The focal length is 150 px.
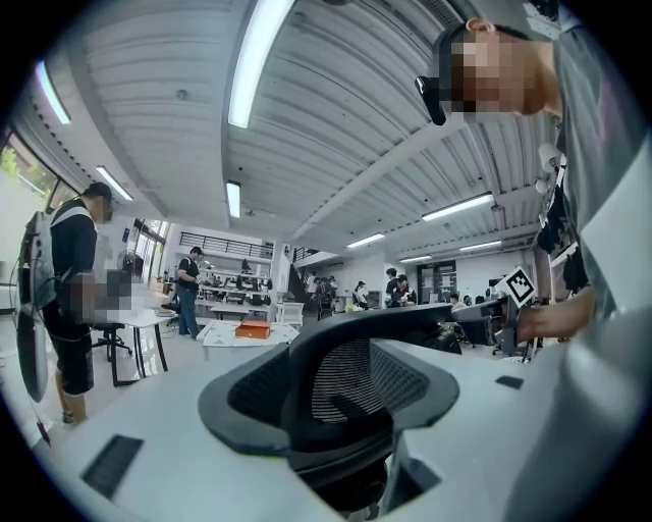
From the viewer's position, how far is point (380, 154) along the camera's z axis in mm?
1648

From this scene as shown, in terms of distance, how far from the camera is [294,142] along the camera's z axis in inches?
61.13

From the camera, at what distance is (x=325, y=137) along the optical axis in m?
1.481

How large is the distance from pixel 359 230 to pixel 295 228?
5.842ft

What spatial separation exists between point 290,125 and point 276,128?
17.3 centimetres

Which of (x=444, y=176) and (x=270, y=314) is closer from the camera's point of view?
(x=444, y=176)

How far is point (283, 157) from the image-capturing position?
180.2cm

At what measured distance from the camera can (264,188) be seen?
8.114 ft

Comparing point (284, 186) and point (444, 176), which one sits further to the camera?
point (284, 186)

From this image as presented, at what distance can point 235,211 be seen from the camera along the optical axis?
2530 millimetres

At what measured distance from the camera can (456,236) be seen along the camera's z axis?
3.590m

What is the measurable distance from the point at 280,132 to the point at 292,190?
1.160m

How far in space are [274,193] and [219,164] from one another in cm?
113.9

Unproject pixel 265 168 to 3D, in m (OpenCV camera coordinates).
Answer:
(-0.940, -1.416, 1.999)

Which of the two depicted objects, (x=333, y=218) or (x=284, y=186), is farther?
(x=333, y=218)

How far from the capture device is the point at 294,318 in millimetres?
3267

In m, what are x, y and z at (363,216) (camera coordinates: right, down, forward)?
(0.795, -1.042, 3.330)
